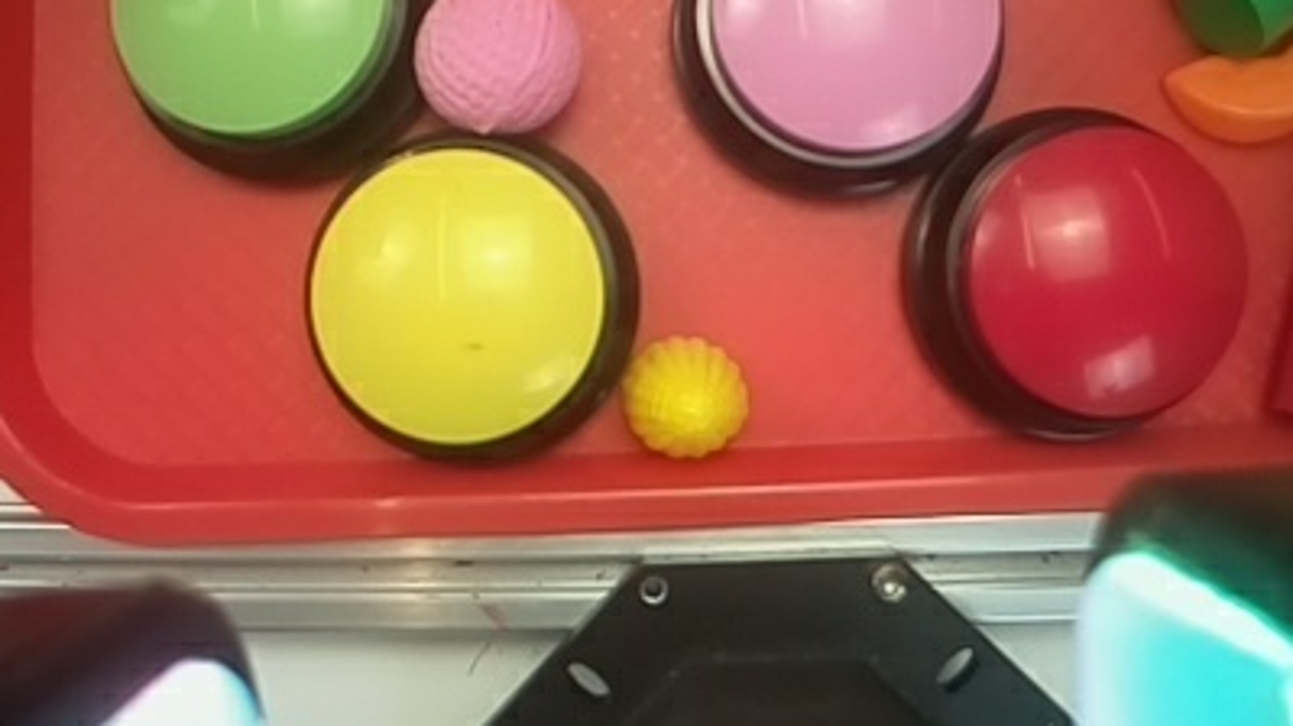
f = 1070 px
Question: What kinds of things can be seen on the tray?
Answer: Domed buttons, textured balls, and green and orange objects

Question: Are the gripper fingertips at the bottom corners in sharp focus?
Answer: No, they look blurry

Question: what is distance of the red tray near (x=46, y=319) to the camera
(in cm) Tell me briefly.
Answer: Roughly 28.6 centimetres from the viewpoint.

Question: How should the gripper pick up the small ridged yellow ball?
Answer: Close the fingers gently around its sides so that it doesn't roll away.

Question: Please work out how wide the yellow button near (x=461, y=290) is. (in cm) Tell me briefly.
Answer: Around 7.1 centimetres, I'd say.

